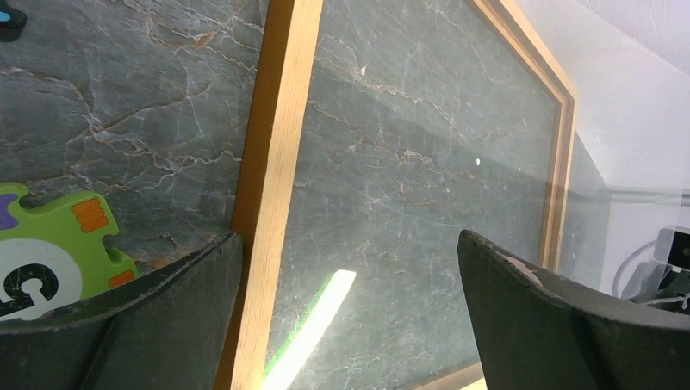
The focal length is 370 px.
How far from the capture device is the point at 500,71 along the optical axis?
1.116 feet

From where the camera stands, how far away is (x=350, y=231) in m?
0.216

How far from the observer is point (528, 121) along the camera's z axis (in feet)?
1.314

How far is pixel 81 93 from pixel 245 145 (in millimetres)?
61

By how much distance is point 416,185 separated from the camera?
25.9cm

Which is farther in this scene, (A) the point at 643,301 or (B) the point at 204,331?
(A) the point at 643,301

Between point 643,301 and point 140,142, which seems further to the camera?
point 643,301

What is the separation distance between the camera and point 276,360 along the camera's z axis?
18.6 centimetres

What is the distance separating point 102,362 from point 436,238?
9.61 inches

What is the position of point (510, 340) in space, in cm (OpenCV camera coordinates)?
(4.5, 3.9, 9.9)

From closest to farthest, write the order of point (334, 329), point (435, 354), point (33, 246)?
point (33, 246) → point (334, 329) → point (435, 354)

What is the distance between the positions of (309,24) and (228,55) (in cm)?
4.0

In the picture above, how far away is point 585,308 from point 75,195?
137 millimetres

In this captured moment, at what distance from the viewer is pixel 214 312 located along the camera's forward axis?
0.118 m

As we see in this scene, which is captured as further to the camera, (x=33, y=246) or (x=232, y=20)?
(x=232, y=20)

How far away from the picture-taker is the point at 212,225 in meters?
0.158

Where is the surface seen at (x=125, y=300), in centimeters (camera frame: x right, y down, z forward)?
(-4.9, 2.4, 8.3)

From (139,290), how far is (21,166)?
6.3cm

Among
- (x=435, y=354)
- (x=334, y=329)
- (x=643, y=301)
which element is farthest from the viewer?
(x=643, y=301)

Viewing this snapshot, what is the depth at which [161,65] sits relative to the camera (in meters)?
0.139

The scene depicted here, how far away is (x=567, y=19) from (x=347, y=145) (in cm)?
32.5

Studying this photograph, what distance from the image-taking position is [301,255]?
0.630 ft

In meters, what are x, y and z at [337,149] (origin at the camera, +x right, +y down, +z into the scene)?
(-0.004, -0.025, 0.204)
